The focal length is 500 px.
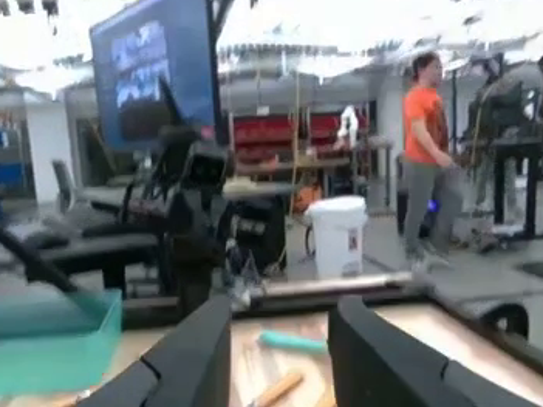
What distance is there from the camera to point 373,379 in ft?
0.258

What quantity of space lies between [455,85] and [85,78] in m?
3.589

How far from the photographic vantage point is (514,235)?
491.5 cm

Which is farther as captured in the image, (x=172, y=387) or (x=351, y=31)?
(x=351, y=31)

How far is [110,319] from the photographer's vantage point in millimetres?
631

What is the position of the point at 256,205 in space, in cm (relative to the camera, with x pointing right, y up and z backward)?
(-2.1, -0.3, -63.0)

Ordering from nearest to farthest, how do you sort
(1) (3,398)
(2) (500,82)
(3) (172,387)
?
(3) (172,387), (1) (3,398), (2) (500,82)

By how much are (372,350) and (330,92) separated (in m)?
5.274

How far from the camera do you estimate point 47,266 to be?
70.3 cm

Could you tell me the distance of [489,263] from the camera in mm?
4281

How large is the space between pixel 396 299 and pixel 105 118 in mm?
1145

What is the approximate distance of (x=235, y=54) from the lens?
4.901m

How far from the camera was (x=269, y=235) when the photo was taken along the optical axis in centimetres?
63.9

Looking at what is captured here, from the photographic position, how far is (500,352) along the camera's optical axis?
59.9 centimetres

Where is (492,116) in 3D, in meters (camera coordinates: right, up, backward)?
(2.075, 0.810, -4.956)

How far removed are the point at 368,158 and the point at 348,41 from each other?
119.0 cm

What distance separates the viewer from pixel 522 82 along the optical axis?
4900 mm

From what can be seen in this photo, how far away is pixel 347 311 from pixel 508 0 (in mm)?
5867

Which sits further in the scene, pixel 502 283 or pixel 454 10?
pixel 454 10

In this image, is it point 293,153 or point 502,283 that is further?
point 293,153

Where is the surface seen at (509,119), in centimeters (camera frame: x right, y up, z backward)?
(221.7, 77.4, -492.2)

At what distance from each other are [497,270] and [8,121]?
418.6 centimetres

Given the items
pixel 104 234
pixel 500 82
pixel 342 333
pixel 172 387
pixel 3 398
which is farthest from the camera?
pixel 500 82
